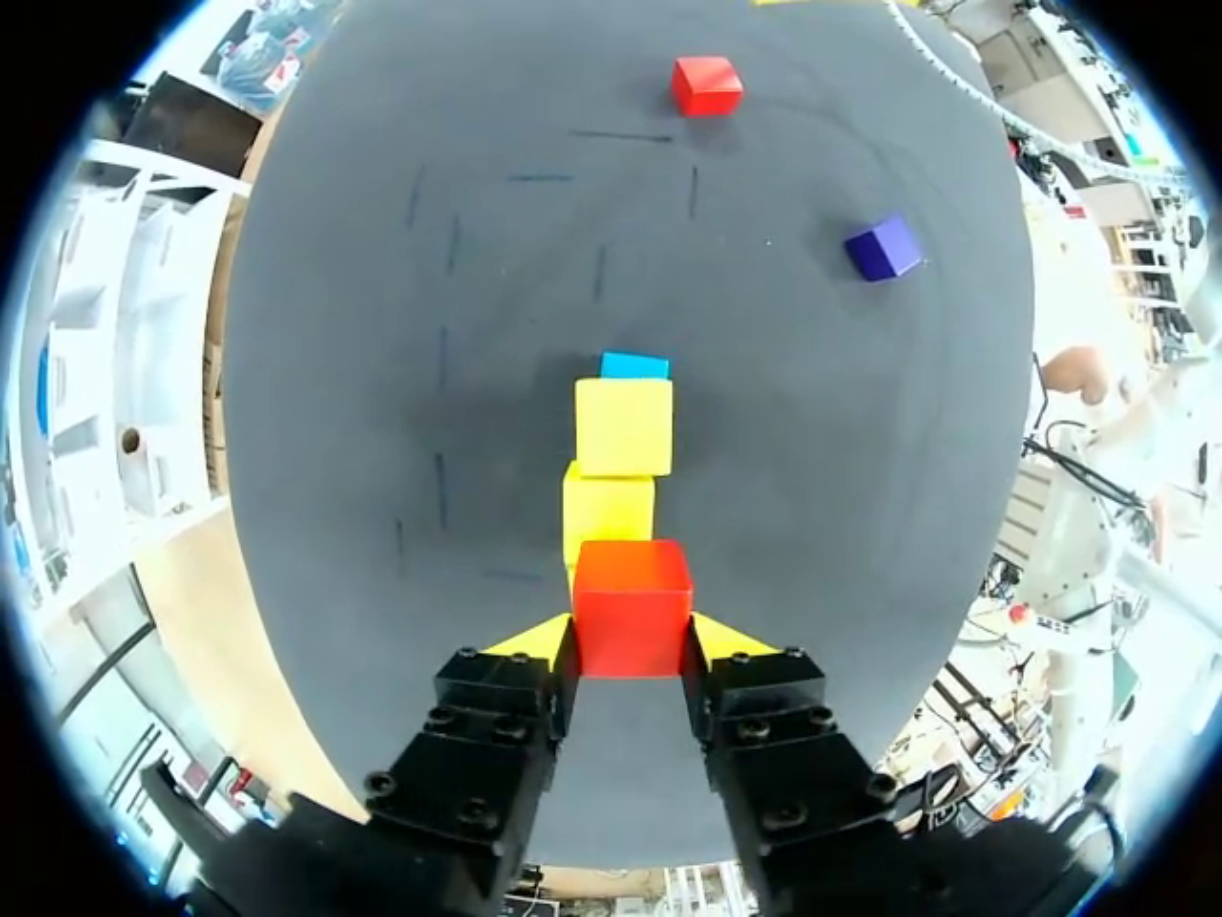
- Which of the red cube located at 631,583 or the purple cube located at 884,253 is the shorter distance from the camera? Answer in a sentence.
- I'd say the red cube.
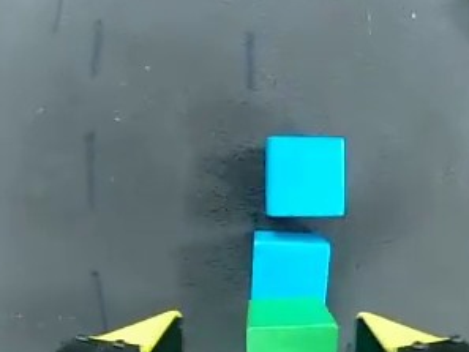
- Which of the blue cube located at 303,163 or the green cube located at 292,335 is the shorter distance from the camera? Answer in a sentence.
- I'd say the green cube.
